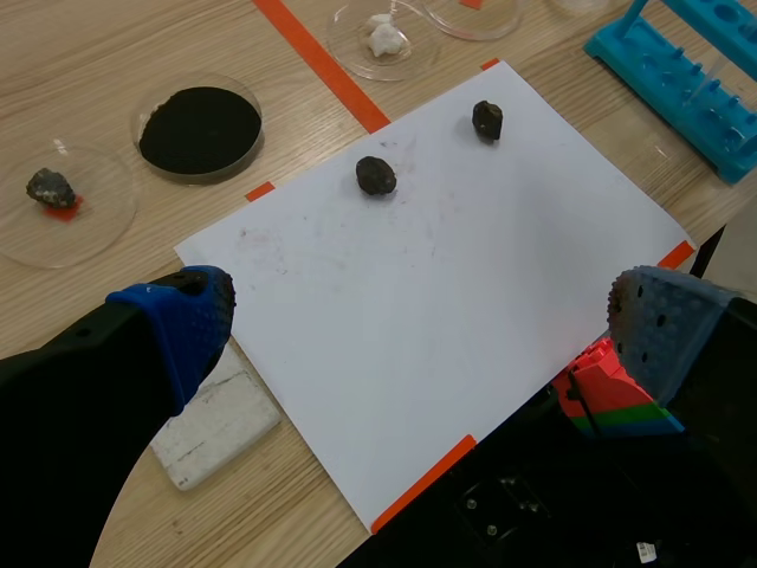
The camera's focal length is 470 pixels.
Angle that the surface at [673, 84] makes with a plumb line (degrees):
89
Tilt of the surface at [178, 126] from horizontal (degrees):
2
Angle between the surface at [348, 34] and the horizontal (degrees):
1
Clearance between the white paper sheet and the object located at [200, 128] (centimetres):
2.6
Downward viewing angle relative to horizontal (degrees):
67
